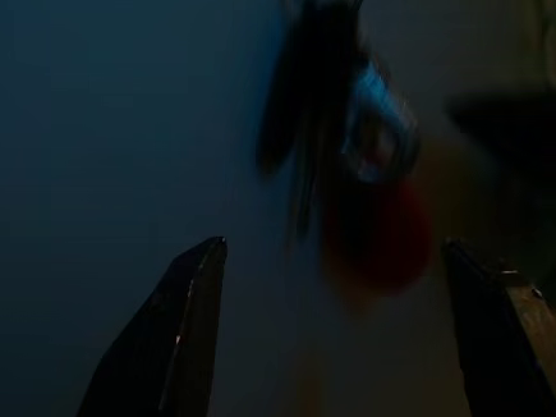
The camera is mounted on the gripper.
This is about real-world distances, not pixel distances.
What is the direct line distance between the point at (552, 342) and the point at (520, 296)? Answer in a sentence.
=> The straight-line distance between the point at (552, 342) and the point at (520, 296) is 0.009 metres.
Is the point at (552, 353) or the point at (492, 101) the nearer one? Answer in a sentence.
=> Looking at the point at (552, 353) and the point at (492, 101), what sits nearer the lens is the point at (552, 353).
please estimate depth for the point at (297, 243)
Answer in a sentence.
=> The distance from the camera to the point at (297, 243) comes out to 0.160 metres.
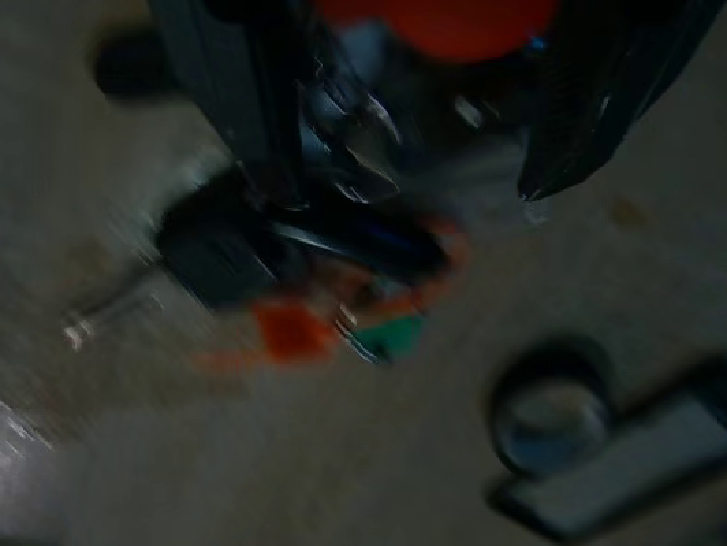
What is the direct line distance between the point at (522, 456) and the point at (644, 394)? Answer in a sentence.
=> The straight-line distance between the point at (522, 456) and the point at (644, 394) is 0.047 metres.
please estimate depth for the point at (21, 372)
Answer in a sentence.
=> The distance from the camera to the point at (21, 372) comes out to 0.153 metres.
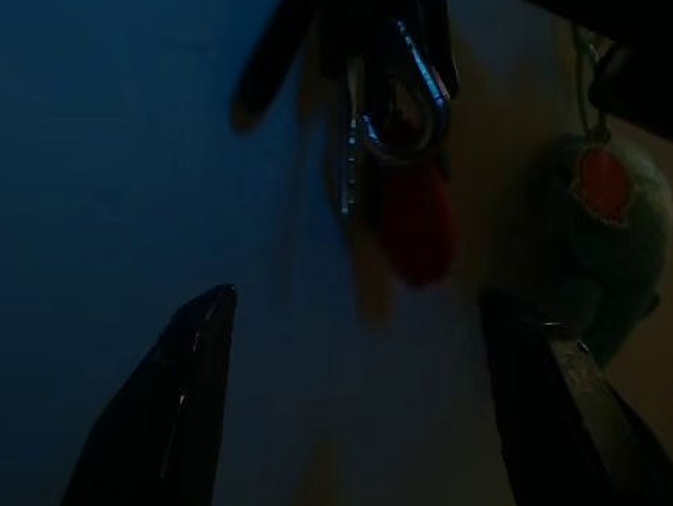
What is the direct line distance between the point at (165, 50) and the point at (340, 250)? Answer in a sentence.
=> The straight-line distance between the point at (165, 50) and the point at (340, 250) is 0.071 metres.
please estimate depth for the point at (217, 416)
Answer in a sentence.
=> The distance from the camera to the point at (217, 416) comes out to 0.097 metres.
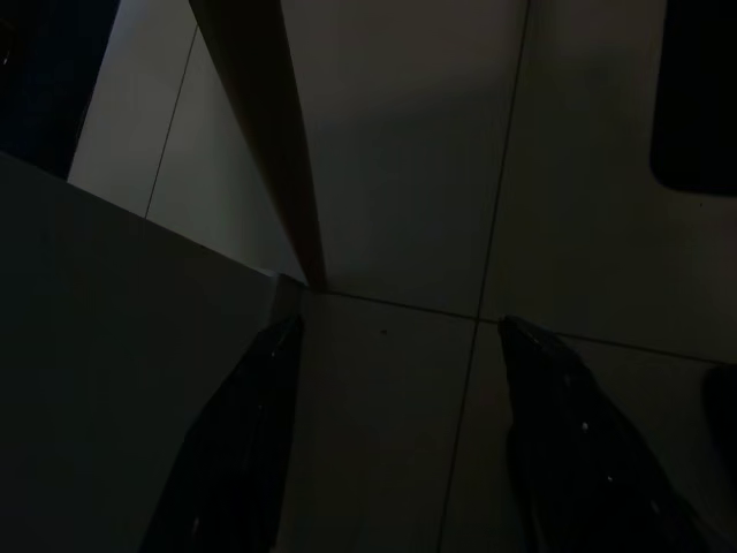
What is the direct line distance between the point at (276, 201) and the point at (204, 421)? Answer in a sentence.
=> The straight-line distance between the point at (276, 201) and the point at (204, 421) is 0.359 metres.
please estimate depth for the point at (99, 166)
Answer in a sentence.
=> The distance from the camera to the point at (99, 166) comes out to 0.832 metres.
